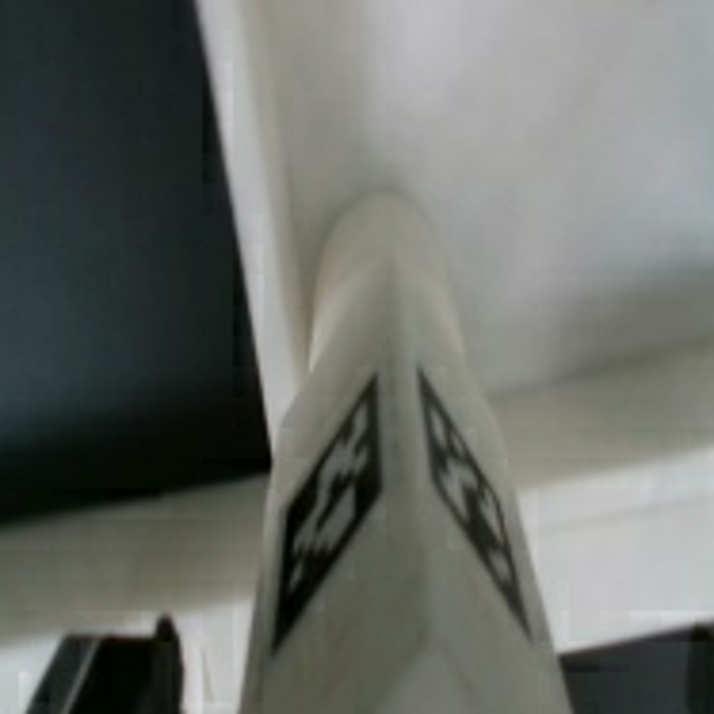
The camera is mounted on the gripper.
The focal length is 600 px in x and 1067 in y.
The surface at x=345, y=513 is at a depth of 3.2 in.
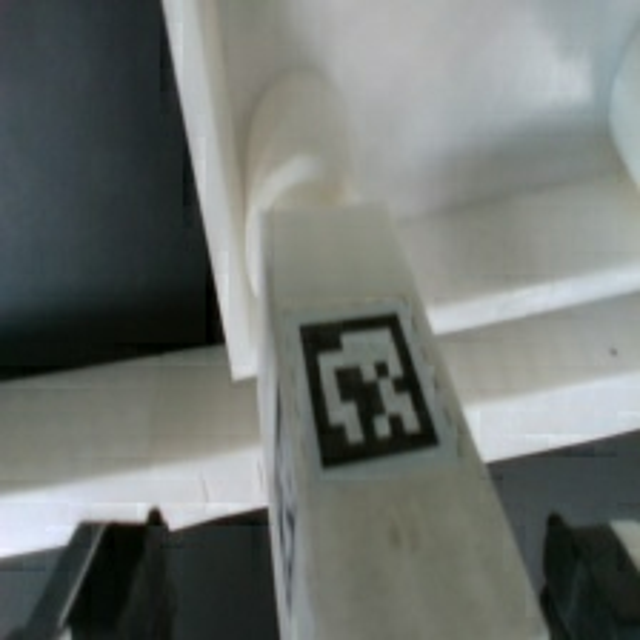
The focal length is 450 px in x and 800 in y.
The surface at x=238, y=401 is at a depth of 6.4 in.
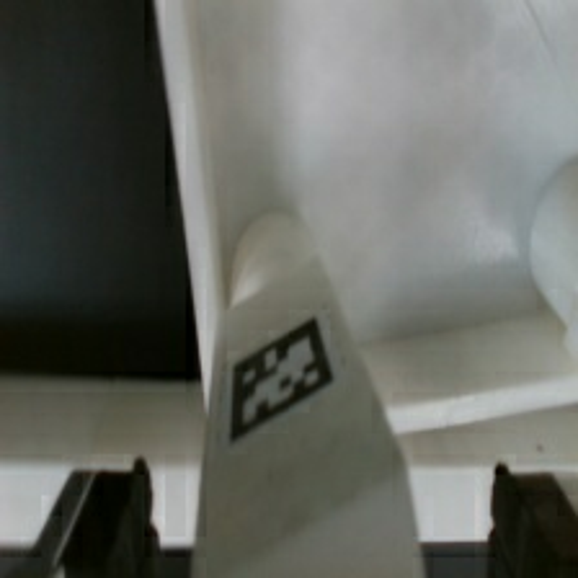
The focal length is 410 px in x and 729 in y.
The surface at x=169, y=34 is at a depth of 4.4 in.
